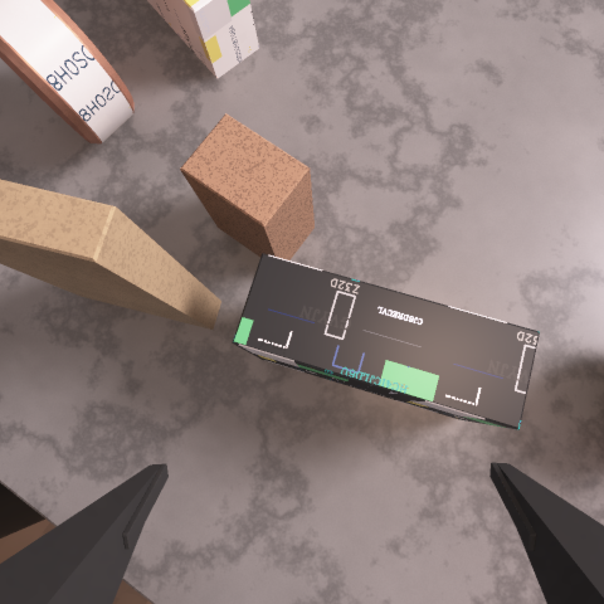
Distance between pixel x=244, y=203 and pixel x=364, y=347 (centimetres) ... 8 cm
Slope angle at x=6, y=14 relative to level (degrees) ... 7 degrees
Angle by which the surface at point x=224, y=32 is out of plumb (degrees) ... 0 degrees
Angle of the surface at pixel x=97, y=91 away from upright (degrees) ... 16 degrees
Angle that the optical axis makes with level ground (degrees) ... 78 degrees
